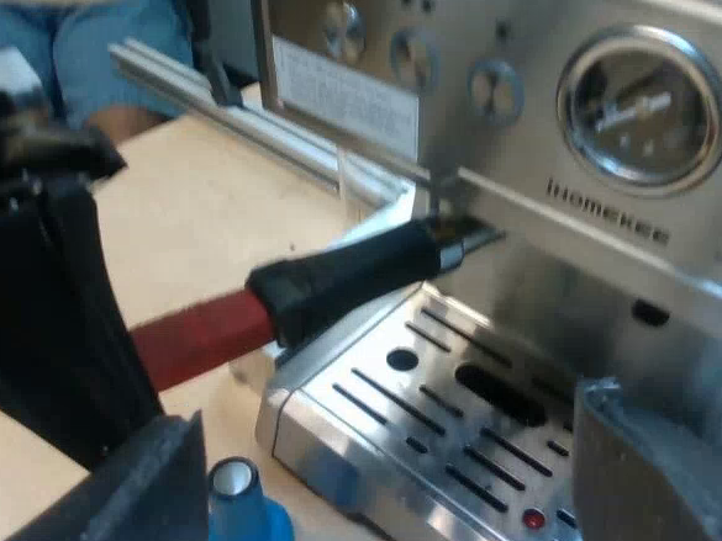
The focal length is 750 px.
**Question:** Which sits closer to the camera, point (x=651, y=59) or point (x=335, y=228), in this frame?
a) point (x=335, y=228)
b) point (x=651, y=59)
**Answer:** b) point (x=651, y=59)

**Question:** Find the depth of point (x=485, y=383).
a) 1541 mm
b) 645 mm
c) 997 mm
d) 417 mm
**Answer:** d) 417 mm

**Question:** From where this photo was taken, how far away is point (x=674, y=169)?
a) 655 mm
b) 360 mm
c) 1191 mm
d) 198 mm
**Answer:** d) 198 mm

